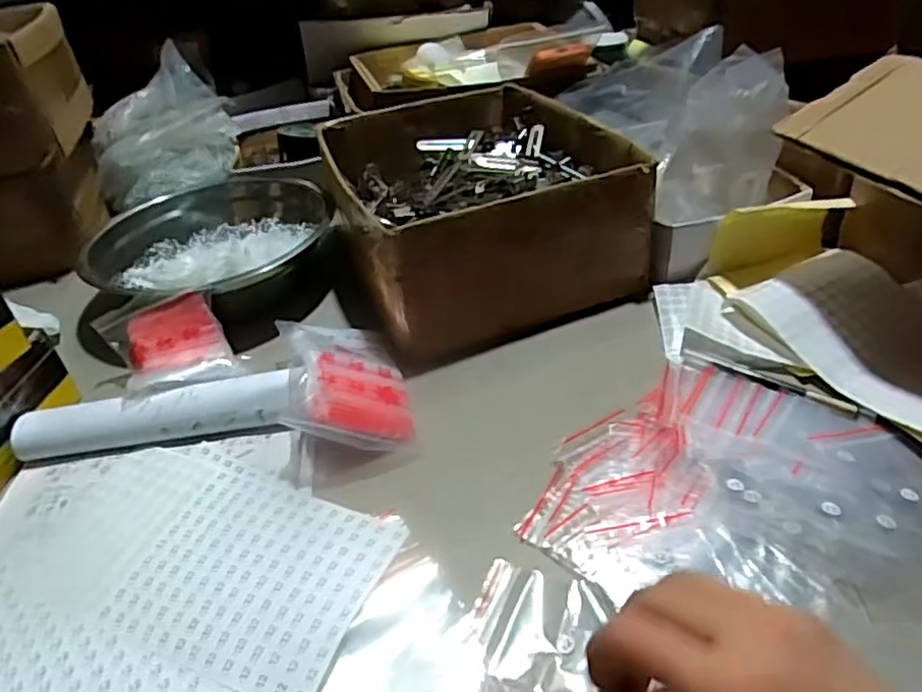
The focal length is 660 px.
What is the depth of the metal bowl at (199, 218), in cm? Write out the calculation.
Endpoints: (83, 280), (332, 207)
Actual span ≈ 26.9 cm
Span in the image = √((332 − 83)² + (280 − 207)²) = 259 px
Depth = focal length × actual span / span in the image = 660 × 26.9 / 259 = 68.5 cm
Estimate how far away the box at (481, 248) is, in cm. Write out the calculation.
Endpoints: (352, 257), (651, 157)
Actual span ≈ 32.7 cm
Span in the image = √((651 − 352)² + (257 − 157)²) = 315 px
Depth = focal length × actual span / span in the image = 660 × 32.7 / 315 = 68.5 cm
